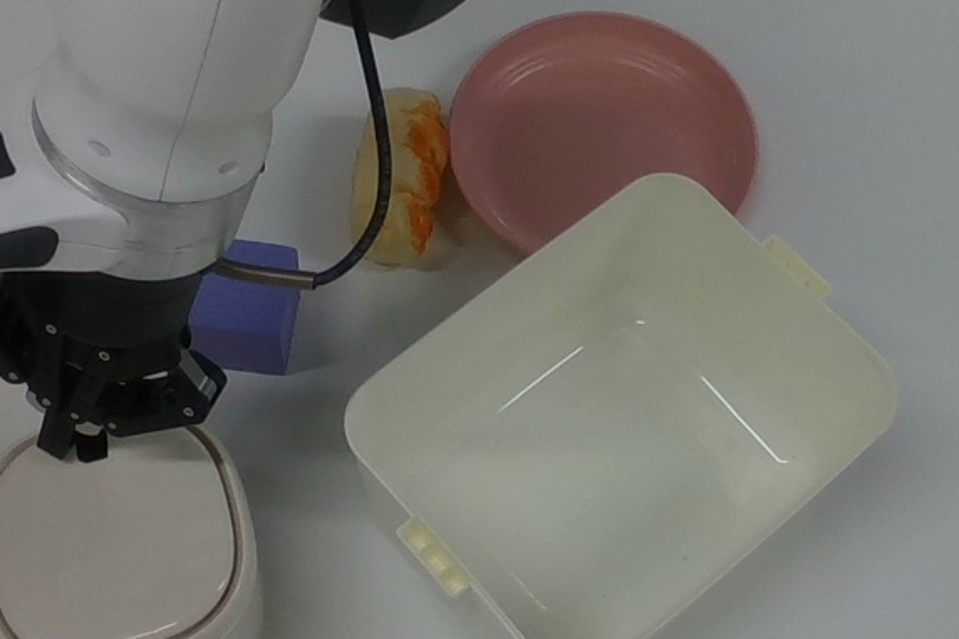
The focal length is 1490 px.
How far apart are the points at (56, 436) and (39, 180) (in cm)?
20.5
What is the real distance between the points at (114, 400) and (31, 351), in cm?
4.5
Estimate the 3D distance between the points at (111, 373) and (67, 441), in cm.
8.0
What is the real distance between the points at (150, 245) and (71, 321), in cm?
6.9
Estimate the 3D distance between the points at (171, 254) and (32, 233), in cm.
5.3
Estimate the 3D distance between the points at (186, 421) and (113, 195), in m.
0.16
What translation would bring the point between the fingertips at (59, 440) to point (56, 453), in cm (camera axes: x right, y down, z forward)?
0.1, 0.6, -1.1
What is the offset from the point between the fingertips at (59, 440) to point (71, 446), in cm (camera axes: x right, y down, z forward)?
0.9, 0.2, -1.3
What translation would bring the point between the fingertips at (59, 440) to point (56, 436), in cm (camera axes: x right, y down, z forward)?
0.3, -0.3, -2.0
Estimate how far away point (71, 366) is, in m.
0.67
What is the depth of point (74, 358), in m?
0.66
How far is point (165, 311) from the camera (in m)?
0.60
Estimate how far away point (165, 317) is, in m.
0.61
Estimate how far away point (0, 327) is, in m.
0.67
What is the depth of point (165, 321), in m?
0.61
